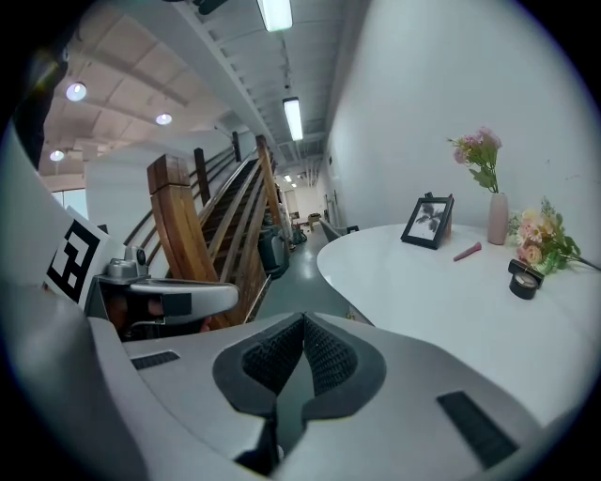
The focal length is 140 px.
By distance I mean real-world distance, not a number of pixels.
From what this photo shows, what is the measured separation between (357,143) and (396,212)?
0.994 metres

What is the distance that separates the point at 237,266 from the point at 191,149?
316.5cm

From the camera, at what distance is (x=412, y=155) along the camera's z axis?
647 millimetres

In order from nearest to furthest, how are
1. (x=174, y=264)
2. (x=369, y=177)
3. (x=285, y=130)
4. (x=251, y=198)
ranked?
(x=174, y=264)
(x=369, y=177)
(x=251, y=198)
(x=285, y=130)

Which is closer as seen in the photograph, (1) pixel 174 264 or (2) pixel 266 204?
(1) pixel 174 264

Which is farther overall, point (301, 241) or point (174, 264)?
point (301, 241)

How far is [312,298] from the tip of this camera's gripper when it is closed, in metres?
1.545

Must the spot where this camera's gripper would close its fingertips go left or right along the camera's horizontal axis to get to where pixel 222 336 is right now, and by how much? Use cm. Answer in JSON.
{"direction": "left", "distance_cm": 3.6}

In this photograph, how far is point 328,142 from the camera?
2824 millimetres

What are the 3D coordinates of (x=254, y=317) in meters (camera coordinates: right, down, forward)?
(-0.520, 0.826, 1.357)

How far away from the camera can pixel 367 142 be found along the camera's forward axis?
3.783 ft

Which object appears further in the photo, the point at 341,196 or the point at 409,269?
the point at 341,196

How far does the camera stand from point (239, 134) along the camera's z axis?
14.567ft

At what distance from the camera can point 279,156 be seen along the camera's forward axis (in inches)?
145.66

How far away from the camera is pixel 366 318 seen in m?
0.176

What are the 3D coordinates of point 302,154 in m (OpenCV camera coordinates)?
(-0.007, -2.574, 3.950)

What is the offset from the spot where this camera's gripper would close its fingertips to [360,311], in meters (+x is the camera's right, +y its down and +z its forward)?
(0.092, 0.055, 0.084)

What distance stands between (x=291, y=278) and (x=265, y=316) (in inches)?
31.88

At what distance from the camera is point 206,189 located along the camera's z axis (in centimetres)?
277.2

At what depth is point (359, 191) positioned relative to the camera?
1.752 metres

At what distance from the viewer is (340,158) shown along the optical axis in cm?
224.8

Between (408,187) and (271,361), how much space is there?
1085mm

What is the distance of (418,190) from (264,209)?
87.35 inches

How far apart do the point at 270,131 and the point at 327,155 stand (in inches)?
58.39

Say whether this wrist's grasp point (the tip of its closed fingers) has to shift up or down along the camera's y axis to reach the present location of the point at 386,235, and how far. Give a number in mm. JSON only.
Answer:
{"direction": "up", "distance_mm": 68}

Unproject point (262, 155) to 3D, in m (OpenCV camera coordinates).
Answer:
(-0.769, -1.587, 2.416)

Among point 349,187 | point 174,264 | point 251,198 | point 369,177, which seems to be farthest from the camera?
point 349,187
